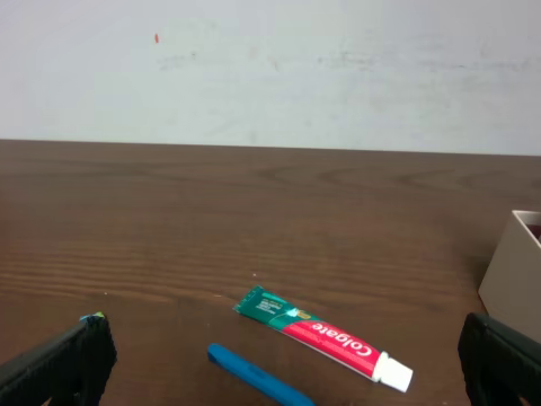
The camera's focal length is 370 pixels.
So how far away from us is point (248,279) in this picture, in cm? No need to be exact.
Its depth is about 35 cm.
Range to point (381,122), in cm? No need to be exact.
The depth is 59 cm.
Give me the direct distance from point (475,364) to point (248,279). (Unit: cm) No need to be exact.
Approximately 28 cm.
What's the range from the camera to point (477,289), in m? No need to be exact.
About 0.34 m from the camera.
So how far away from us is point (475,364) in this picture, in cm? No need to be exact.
Looks like 9 cm.
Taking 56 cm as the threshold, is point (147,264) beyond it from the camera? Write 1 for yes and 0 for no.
0
